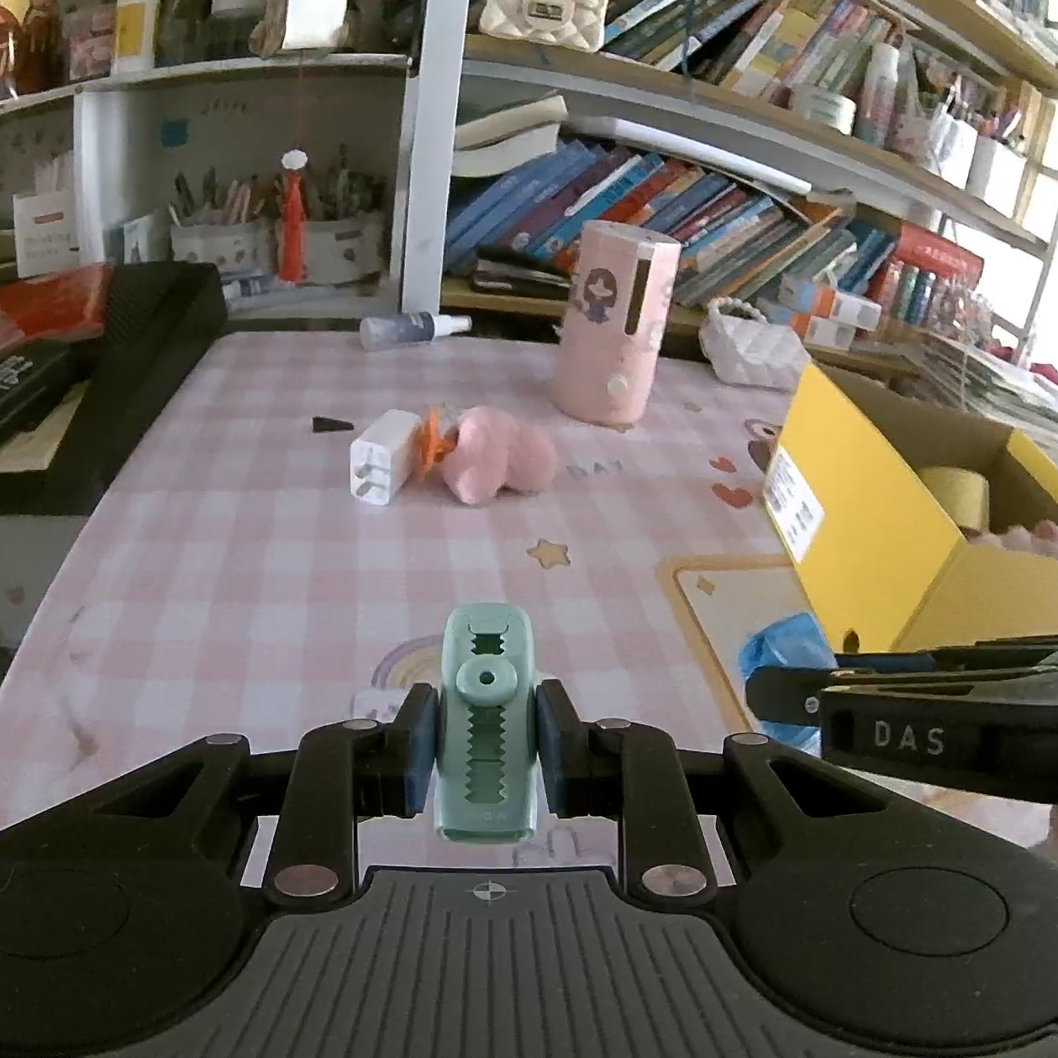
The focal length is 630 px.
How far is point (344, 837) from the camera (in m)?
0.068
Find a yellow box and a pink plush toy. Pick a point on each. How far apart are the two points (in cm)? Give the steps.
Yellow box: pixel (889, 570), depth: about 29.0 cm
Pink plush toy: pixel (497, 453), depth: about 39.9 cm
Gap across the image: about 22.3 cm
Depth gap = 39.9 - 29.0 = 10.9 cm
Straight-line distance = sqrt(gap across the image^2 + depth gap^2) = sqrt(22.3^2 + 10.9^2) = 24.8 cm
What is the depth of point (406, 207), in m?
0.577
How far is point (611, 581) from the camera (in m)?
0.369
